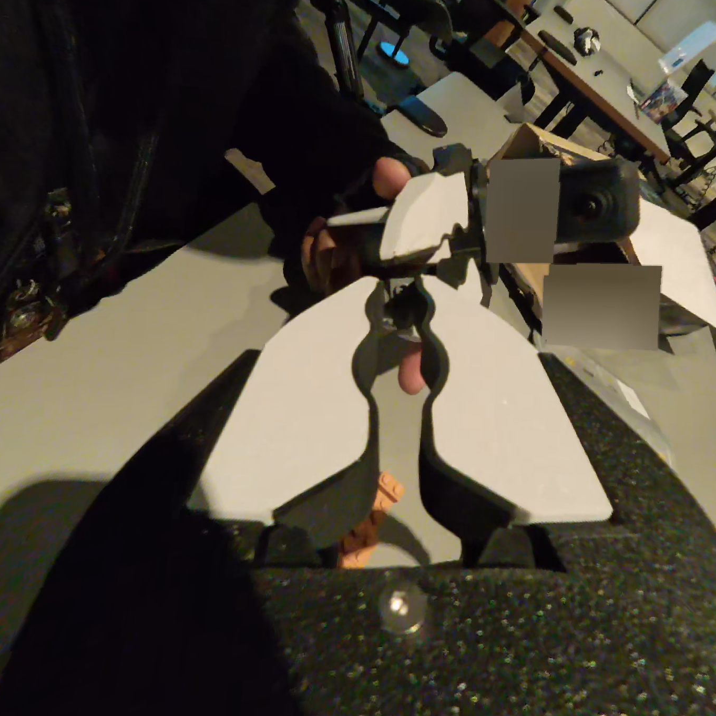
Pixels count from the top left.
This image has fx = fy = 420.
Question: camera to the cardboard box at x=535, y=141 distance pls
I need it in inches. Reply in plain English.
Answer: I'd estimate 18in.

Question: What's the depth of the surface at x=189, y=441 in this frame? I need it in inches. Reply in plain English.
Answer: It's about 3in away.

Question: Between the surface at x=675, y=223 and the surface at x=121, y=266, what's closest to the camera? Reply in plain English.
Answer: It looks like the surface at x=121, y=266 is nearer.

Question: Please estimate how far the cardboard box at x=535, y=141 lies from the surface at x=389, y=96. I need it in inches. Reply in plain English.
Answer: Approximately 84in.

